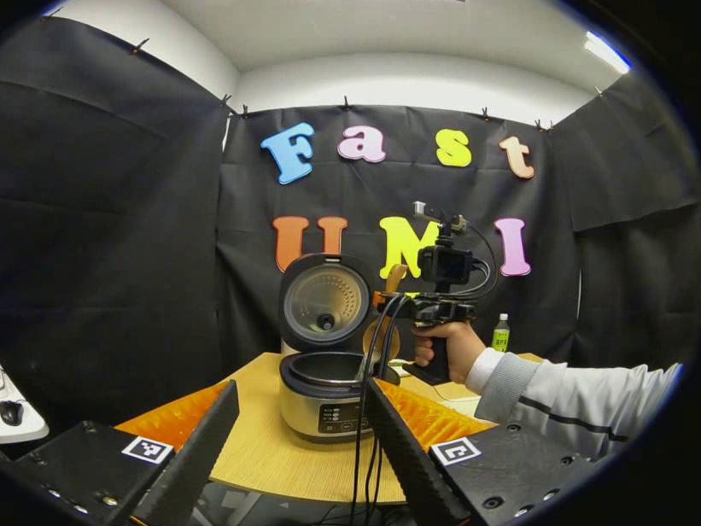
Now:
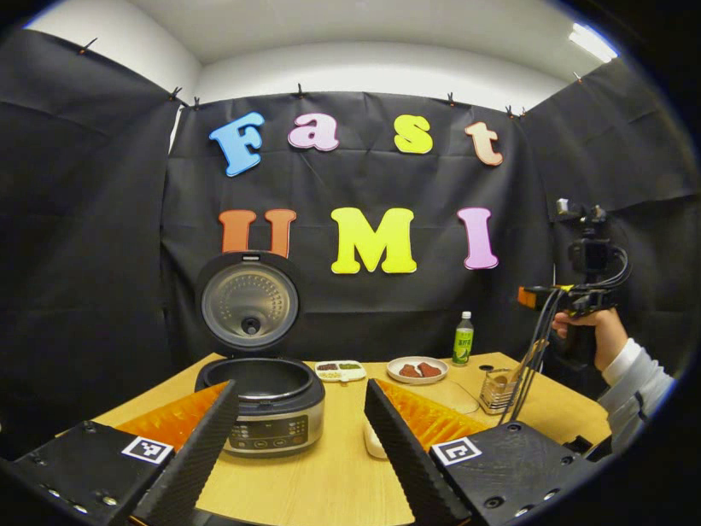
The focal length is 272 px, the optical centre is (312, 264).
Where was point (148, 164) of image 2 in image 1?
[203, 168]
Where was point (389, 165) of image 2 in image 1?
[432, 177]
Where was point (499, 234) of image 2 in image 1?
[532, 243]
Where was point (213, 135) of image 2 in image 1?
[265, 143]
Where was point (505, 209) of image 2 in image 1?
[536, 220]
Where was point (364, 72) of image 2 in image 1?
[402, 86]
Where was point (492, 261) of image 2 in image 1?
[525, 269]
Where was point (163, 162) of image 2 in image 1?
[216, 167]
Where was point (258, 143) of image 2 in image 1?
[309, 153]
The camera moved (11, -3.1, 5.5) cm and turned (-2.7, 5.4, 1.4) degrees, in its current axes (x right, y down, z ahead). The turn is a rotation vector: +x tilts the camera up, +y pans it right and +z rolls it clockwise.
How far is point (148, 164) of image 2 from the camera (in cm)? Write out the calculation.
In image 1: (203, 168)
Lens distortion: too large to triangulate
Depth ≈ 101.6 cm
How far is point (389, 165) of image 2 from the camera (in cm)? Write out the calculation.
In image 1: (432, 177)
Lens distortion: too large to triangulate
Depth ≈ 113.1 cm
